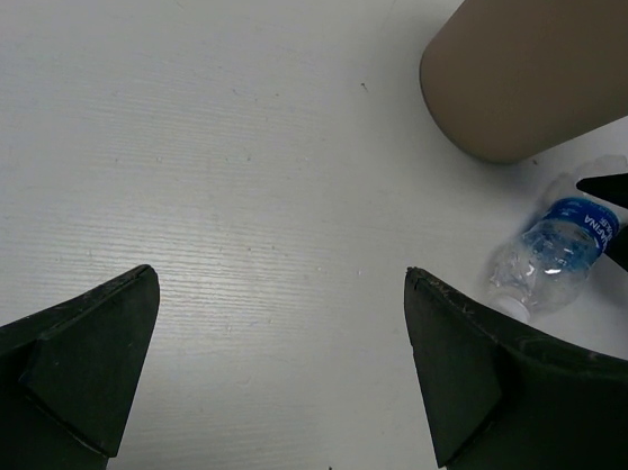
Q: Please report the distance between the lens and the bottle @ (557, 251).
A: 398 mm
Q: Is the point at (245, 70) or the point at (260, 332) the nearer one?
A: the point at (260, 332)
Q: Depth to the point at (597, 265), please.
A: 465 mm
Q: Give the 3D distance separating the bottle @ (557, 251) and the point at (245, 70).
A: 314 mm
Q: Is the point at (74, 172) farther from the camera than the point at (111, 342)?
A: yes
